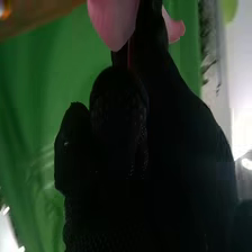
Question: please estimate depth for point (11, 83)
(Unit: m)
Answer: About 1.038m.

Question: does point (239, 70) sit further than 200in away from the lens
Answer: No.

